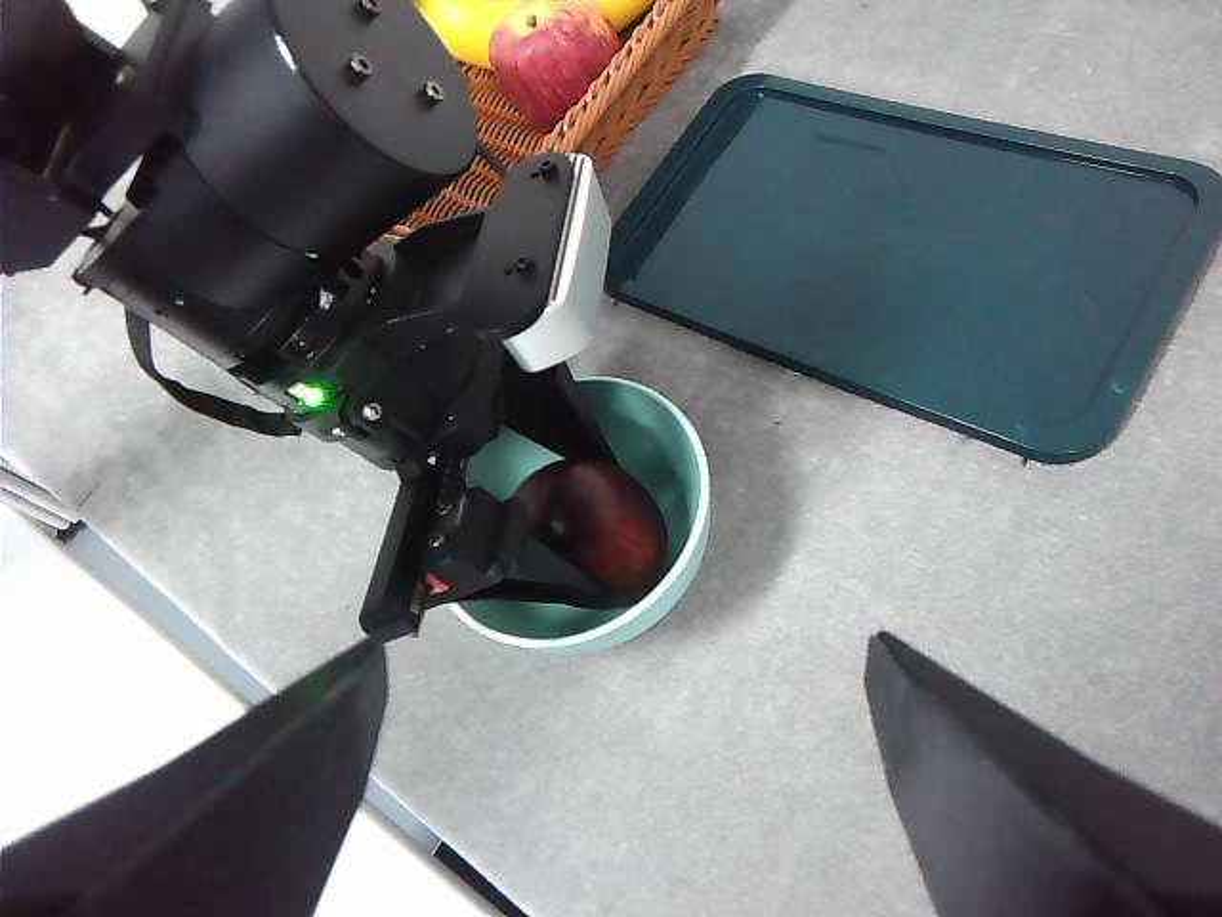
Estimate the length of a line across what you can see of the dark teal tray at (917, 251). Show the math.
Real size ≈ 27.1 cm
Edges: (673, 146), (1174, 334)
Apparent size = √((1174 - 673)² + (334 - 146)²) = 535 px
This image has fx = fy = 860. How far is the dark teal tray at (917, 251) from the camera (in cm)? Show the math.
Depth = focal length × real size / apparent size = 860 × 27.1 / 535 = 43.6 cm
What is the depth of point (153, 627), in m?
0.453
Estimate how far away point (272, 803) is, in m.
0.090
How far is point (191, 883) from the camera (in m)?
0.077
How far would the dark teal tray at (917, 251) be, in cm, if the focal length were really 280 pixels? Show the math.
Depth = focal length × real size / apparent size = 280 × 27.1 / 535 = 14.2 cm
